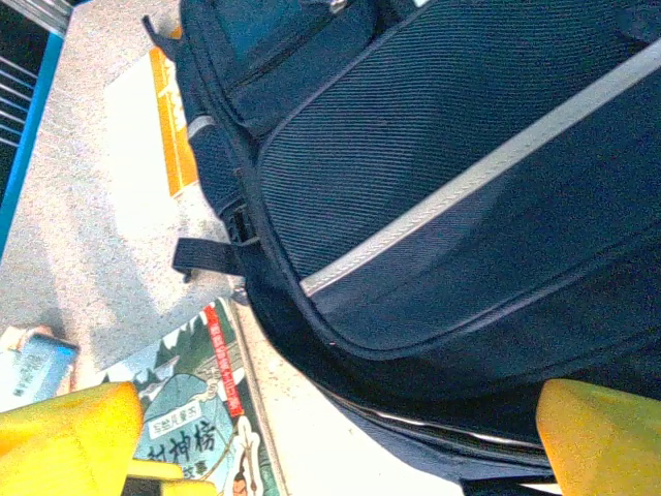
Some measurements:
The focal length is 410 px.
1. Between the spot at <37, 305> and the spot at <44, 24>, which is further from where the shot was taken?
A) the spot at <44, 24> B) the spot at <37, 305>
A
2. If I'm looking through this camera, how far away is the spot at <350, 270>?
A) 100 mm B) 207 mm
B
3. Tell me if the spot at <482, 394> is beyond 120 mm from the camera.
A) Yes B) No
A
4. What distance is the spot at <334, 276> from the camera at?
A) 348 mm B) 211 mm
B
